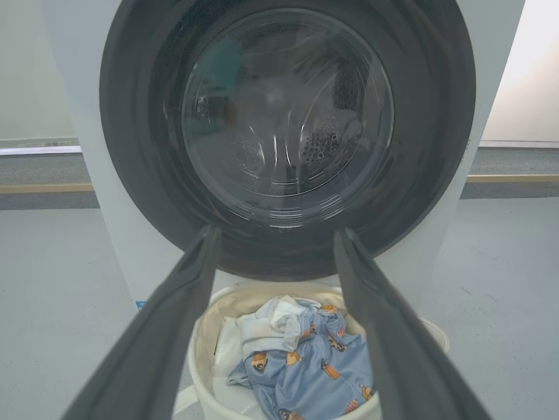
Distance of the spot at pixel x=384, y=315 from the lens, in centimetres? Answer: It's about 6.9 centimetres away.
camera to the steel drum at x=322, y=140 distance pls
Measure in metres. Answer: 0.441 metres or so.
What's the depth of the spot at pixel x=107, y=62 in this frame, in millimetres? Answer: Close to 322 millimetres.
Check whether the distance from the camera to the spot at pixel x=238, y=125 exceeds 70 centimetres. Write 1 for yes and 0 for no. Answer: 0
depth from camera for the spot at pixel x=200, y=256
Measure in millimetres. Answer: About 92 millimetres from the camera.
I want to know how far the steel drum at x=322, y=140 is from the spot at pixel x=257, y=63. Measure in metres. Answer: That's roughly 0.145 metres.
